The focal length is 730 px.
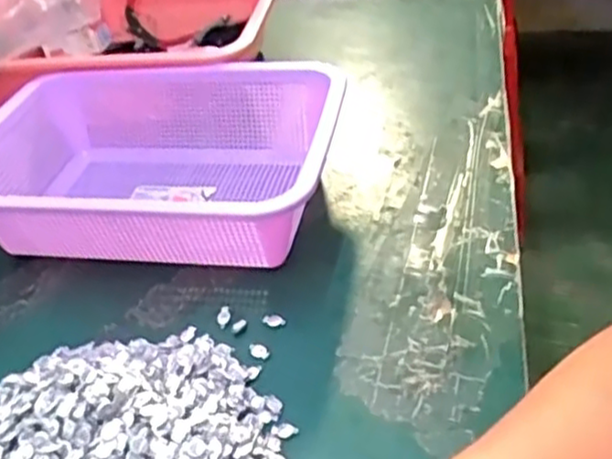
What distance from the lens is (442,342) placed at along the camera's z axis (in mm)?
417

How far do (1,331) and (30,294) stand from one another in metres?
0.035

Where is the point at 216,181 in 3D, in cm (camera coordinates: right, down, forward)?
(-6.9, -3.7, 56.1)

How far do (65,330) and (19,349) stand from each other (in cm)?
2.9

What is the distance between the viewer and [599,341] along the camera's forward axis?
310mm

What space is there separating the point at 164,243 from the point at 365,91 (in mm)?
295

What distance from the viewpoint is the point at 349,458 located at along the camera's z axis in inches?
14.53

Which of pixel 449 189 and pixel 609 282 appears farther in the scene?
pixel 609 282

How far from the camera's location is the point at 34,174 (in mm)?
580

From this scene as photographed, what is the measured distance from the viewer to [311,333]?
43.9cm

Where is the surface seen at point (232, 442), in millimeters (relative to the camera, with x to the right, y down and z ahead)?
(-37, 106, 362)

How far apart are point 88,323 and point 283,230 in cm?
13.9

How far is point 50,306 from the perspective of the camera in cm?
47.4

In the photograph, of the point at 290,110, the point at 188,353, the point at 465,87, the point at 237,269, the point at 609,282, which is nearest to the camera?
the point at 188,353

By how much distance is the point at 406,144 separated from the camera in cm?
57.6

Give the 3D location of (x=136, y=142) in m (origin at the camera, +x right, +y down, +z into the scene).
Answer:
(-0.140, -0.072, 0.597)

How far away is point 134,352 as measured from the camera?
16.43 inches

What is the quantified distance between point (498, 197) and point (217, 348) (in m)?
0.231

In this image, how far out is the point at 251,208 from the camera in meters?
0.426

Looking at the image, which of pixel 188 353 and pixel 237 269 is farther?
pixel 237 269

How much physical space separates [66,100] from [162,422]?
331 mm

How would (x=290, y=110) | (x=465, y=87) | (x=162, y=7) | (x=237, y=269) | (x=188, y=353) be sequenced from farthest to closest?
(x=162, y=7) > (x=465, y=87) > (x=290, y=110) > (x=237, y=269) > (x=188, y=353)

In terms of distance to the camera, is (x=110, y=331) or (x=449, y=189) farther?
(x=449, y=189)
